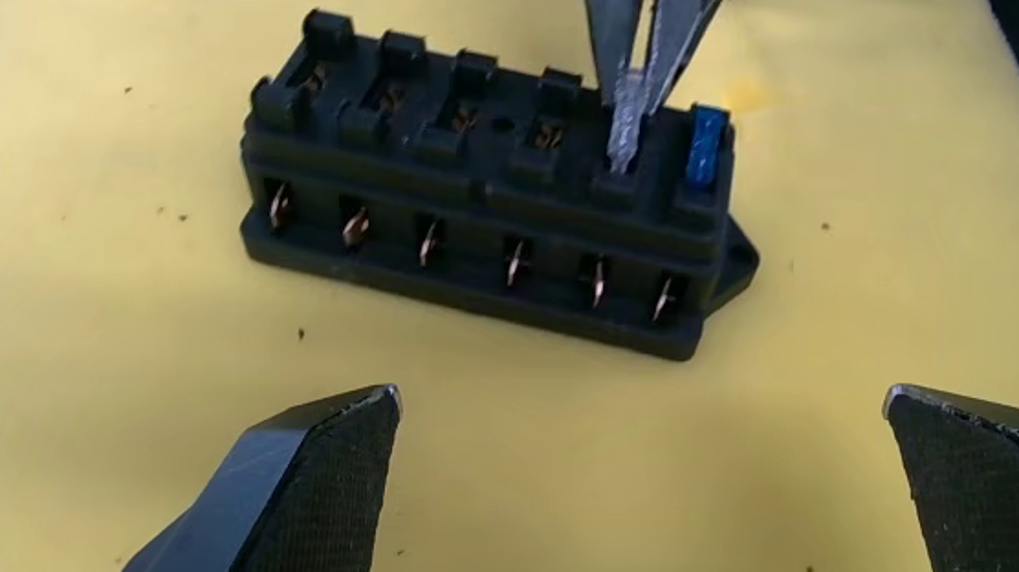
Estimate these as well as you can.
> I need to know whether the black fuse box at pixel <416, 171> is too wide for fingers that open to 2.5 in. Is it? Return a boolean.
false
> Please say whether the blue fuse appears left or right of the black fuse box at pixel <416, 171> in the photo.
right
